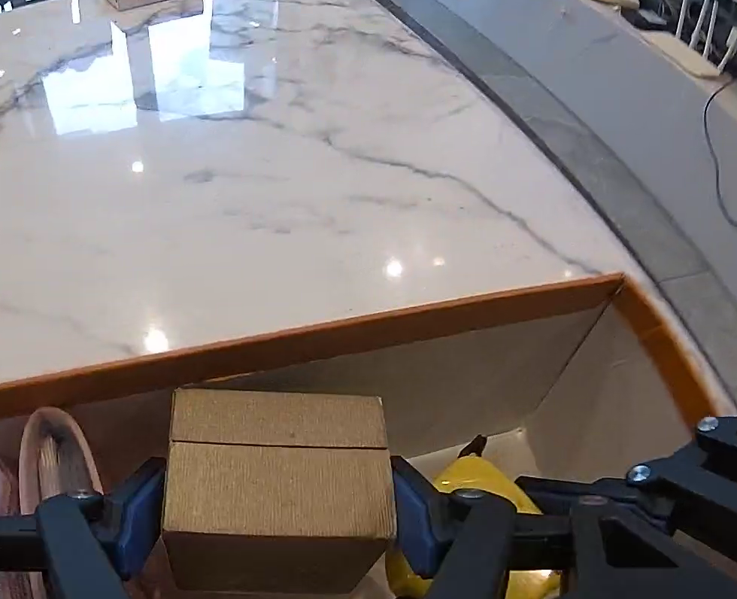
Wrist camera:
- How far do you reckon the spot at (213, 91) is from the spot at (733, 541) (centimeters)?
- Looks like 48.4 centimeters.
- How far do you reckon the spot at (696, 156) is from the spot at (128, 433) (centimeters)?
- Looks like 124.2 centimeters.
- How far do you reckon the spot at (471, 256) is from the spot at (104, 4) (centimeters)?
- Looks like 59.7 centimeters.
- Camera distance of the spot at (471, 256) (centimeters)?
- Around 36.0 centimeters.
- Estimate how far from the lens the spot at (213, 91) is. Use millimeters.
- 461 millimeters.
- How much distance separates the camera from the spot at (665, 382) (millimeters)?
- The spot at (665, 382) sits about 178 millimeters away.
